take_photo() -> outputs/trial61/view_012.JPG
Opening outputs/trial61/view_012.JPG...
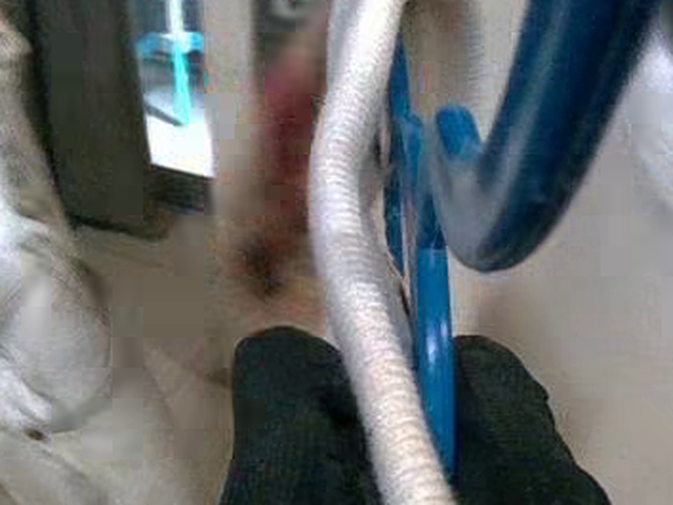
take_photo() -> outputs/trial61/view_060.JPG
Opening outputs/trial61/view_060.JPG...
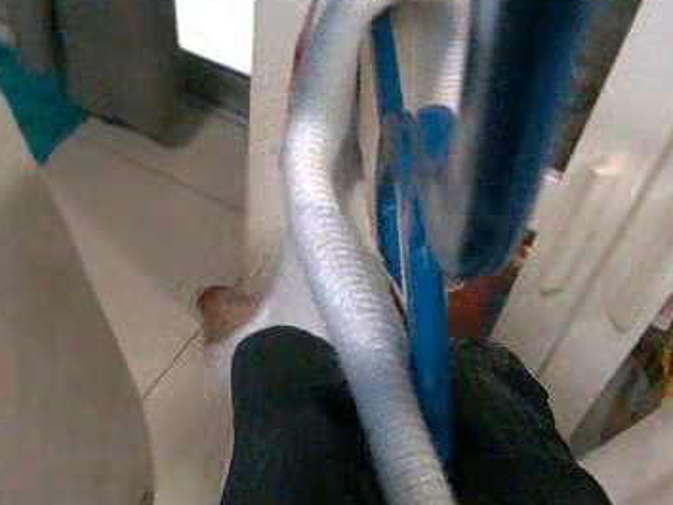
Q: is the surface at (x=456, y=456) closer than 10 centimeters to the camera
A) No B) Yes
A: B
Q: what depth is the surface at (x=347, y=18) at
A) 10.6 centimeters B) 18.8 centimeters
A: A
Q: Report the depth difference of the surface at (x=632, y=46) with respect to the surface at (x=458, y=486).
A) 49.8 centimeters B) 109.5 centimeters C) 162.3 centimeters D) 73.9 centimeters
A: A
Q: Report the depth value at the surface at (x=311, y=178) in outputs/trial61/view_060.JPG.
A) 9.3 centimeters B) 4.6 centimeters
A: A
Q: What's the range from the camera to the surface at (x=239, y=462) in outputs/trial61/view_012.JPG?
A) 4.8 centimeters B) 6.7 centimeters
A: B
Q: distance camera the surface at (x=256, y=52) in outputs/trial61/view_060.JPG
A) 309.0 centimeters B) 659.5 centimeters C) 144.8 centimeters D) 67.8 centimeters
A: D
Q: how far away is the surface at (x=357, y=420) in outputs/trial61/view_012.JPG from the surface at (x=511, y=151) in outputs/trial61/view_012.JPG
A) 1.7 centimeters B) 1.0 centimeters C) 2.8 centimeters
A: C
